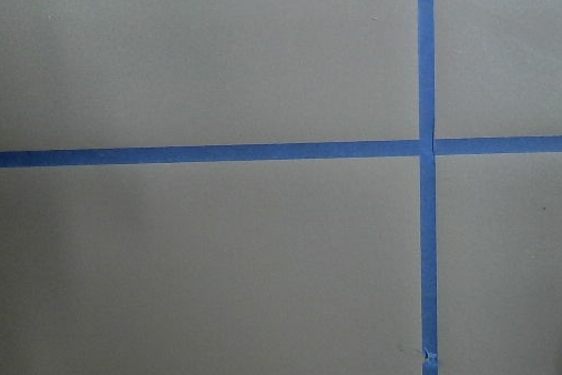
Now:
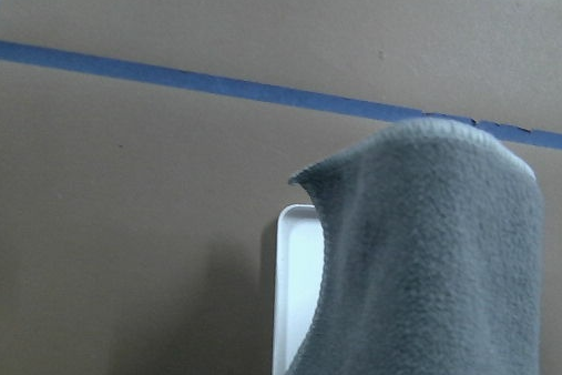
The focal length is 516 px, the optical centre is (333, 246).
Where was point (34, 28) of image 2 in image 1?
[465, 123]
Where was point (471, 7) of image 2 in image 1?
out of view
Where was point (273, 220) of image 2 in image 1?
out of view
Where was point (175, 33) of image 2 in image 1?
out of view
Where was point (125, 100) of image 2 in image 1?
[542, 169]
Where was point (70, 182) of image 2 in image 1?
[508, 244]
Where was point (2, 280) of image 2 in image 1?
[469, 326]
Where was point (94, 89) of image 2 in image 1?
[517, 165]
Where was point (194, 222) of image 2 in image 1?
out of view
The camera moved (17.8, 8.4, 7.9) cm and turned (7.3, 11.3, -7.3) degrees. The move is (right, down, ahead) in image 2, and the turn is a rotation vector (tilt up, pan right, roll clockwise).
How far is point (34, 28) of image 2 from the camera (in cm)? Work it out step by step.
Match in image 1: (465, 123)
Lens distortion: small
Corrected for the turn = (465, 123) rotated by (-7.3, -11.3, 7.3) degrees = (369, 204)
Parallax in x = 369 - 34 = 335 px
Pixels from centre = 369 - 333 = 36 px
Depth = (focal length * move right - pixels from centre * move ahead) / parallax = (516 * 17.8 - 36 * 7.9) / 335 = (9184.8 - 284.4) / 335 = 8900.4 / 335 = 26.6 cm
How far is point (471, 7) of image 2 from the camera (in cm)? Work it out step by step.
Match in image 1: out of view, so can't triangulate
Depth by eye: about 31.0 cm
